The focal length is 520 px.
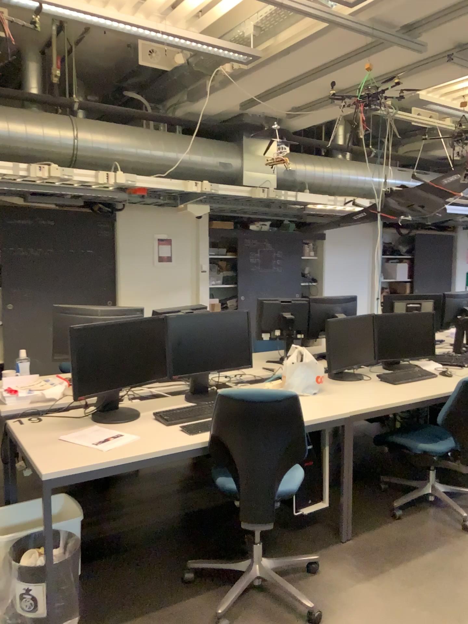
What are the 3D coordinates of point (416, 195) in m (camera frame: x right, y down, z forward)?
(1.56, -0.98, 4.45)

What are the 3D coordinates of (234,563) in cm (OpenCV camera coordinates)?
(0, 122, 250)

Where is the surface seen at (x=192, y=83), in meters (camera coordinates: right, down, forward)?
(-0.33, -1.78, 4.08)

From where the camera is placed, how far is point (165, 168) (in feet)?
14.4

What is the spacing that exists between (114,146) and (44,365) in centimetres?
179

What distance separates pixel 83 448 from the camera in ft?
7.28

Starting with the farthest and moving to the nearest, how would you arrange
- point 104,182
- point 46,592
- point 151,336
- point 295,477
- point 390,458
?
point 104,182
point 390,458
point 151,336
point 295,477
point 46,592

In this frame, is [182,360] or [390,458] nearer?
[182,360]

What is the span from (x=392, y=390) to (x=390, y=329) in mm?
660

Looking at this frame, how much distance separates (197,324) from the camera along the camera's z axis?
9.88ft

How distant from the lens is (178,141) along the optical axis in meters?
4.40

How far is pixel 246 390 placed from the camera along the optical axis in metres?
2.23

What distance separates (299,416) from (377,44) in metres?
2.25

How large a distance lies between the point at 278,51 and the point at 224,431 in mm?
2568

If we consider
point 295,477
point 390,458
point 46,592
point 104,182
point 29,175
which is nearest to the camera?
point 46,592

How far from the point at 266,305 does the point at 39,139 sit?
215cm

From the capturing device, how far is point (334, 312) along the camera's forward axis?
436 cm

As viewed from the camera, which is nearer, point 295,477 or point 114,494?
point 295,477

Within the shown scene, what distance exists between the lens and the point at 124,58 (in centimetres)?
418

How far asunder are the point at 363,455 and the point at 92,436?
95.4 inches

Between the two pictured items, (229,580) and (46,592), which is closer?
(46,592)

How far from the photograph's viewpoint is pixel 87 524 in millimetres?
2988

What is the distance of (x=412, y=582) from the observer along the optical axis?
249 centimetres
